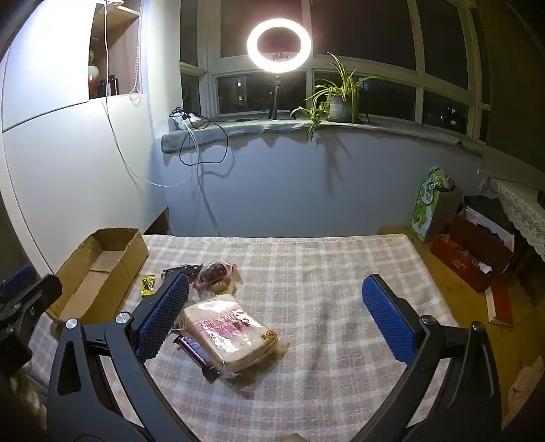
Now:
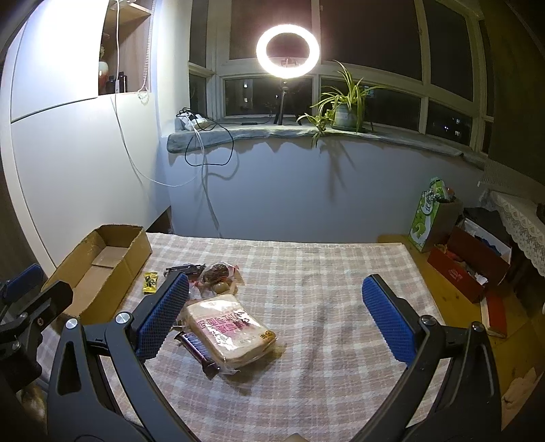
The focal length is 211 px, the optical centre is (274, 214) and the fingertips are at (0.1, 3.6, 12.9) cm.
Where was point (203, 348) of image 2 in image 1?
[202, 351]
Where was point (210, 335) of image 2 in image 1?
[208, 337]
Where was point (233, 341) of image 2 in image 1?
[232, 343]
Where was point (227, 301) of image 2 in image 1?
[225, 302]
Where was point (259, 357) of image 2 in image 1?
[261, 359]
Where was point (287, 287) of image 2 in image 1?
[288, 284]
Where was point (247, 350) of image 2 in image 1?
[247, 352]
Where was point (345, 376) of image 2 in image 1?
[352, 374]
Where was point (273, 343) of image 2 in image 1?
[275, 343]
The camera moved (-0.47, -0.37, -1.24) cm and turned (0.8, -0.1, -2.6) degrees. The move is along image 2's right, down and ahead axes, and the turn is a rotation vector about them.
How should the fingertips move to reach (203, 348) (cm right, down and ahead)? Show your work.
Same point in image 1: (202, 351)
Lens distortion: too large to triangulate
Depth ≈ 22.0 cm
Right of the camera ≈ -9.1 cm
Down from the camera ≈ 17.2 cm
Offset = (right, down, depth) - fingertips = (-9.1, 17.2, 22.0) - (0.1, 3.6, 12.9) = (-9.2, 13.6, 9.1) cm
Would the fingertips close on that exact spot? no
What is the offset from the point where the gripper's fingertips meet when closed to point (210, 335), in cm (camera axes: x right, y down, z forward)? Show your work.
Same point in image 1: (208, 337)
Lens distortion: too large to triangulate
Depth ≈ 21.2 cm
Right of the camera ≈ -7.6 cm
Down from the camera ≈ 14.3 cm
Offset = (right, down, depth) - fingertips = (-7.6, 14.3, 21.2) - (0.1, 3.6, 12.9) = (-7.7, 10.7, 8.3) cm
Would the fingertips close on that exact spot? no
